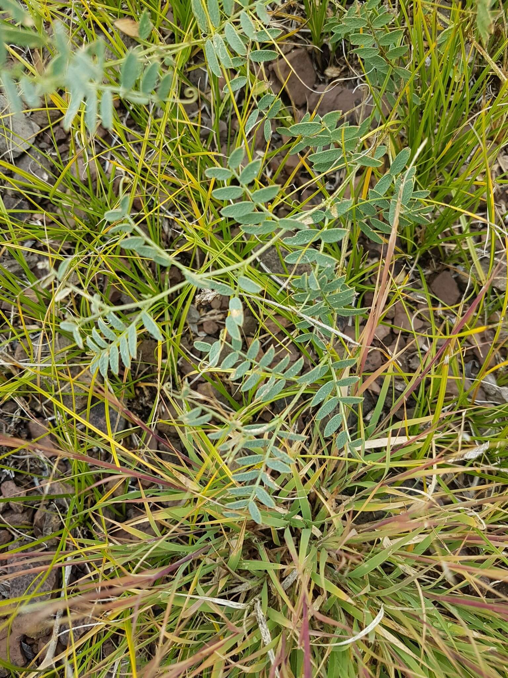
Query: Would you mind estimating how wide the gray stone @ column 34, row 167 is?
Result: 33 millimeters
Query: Camera-to-gray stone @ column 34, row 167 range?
Result: 523 millimeters
Query: Between the gray stone @ column 34, row 167 and the reddish rock @ column 296, row 74, what's the distance?
Result: 225 millimeters
